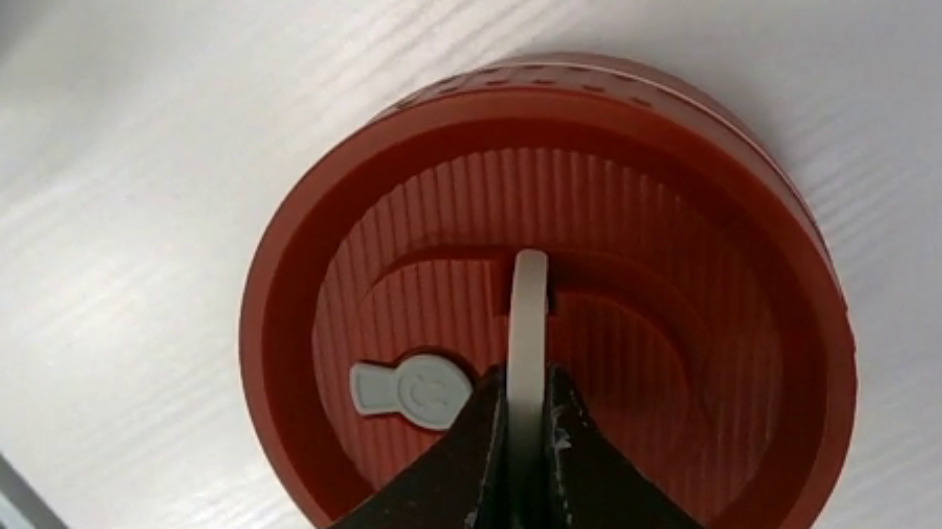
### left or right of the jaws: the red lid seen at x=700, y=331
Right

